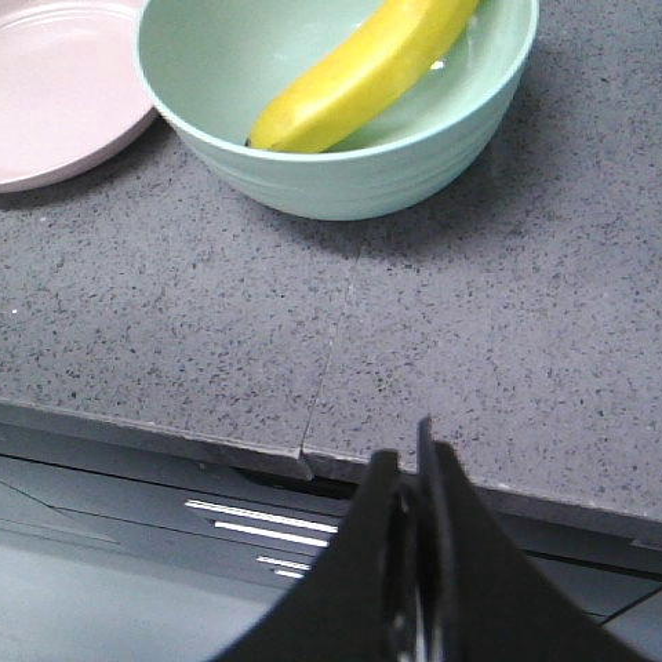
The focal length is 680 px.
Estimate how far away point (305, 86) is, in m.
0.36
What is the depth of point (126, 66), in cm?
45.0
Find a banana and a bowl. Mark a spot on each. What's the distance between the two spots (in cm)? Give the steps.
Banana: at (407, 35), depth ≈ 35.7 cm
Bowl: at (214, 62), depth ≈ 38.0 cm
Difference in the image plane ≈ 10.7 cm
Depth difference = 38.0 - 35.7 = 2.3 cm
Straight-line distance = √(difference in the image plane² + depth difference²) = √(10.7² + 2.3²) = 10.9 cm
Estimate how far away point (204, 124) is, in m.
0.36
